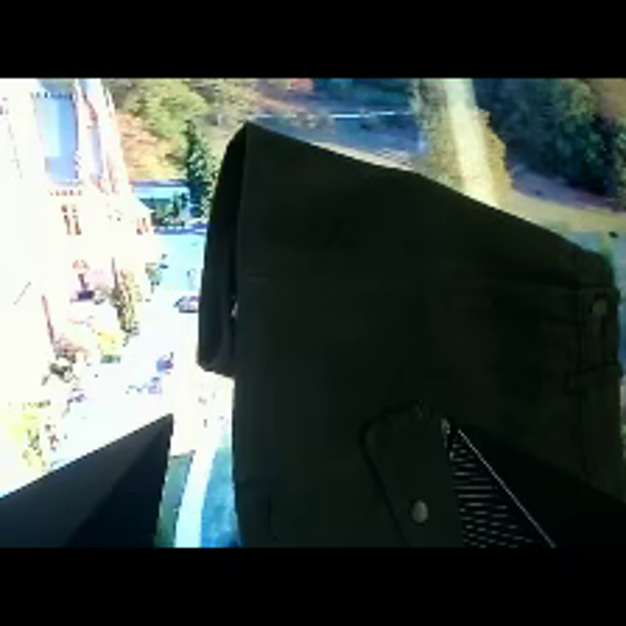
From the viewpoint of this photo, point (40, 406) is 15.1 in away.
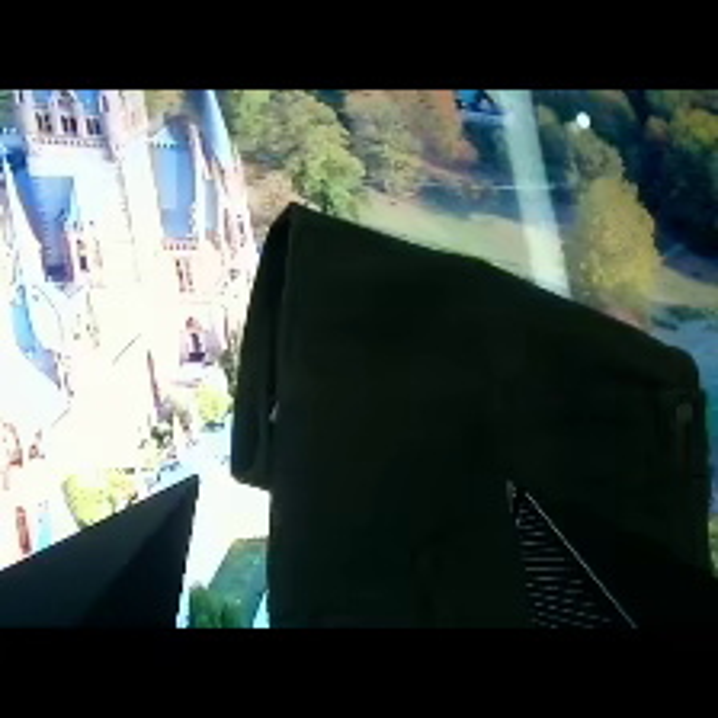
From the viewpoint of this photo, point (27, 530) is 14.7 in away.
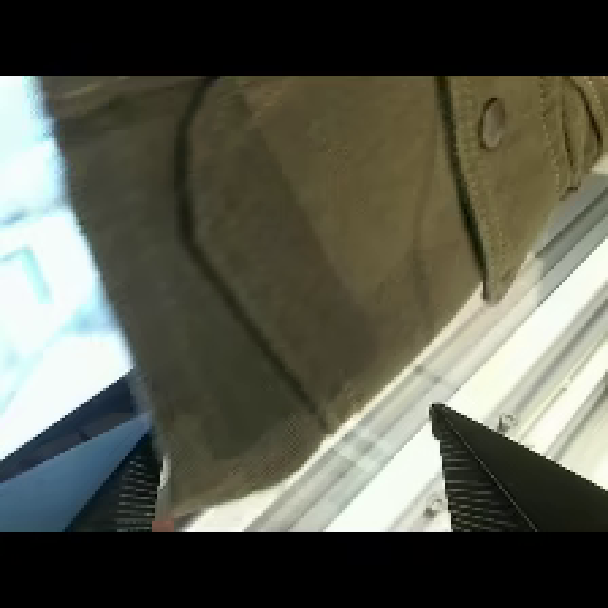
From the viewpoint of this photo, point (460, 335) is 15.0 in away.
